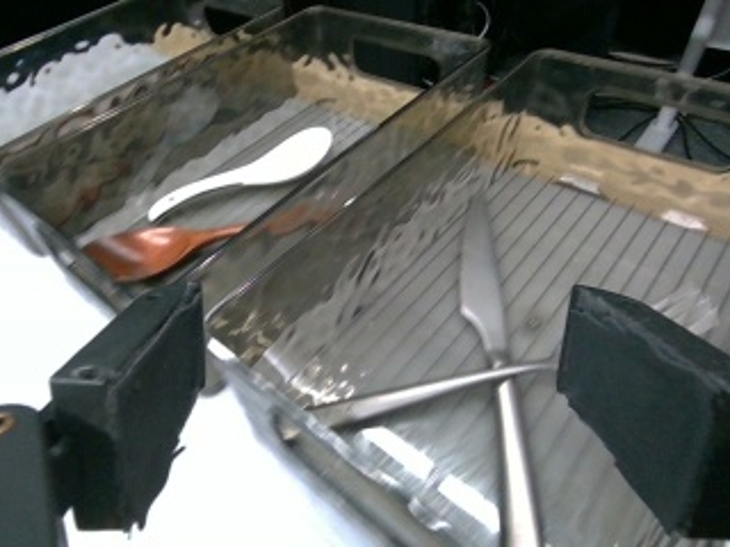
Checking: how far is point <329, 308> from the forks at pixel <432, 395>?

around 6.4 cm

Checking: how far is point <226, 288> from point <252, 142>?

around 21.3 cm

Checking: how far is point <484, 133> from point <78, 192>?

around 25.9 cm

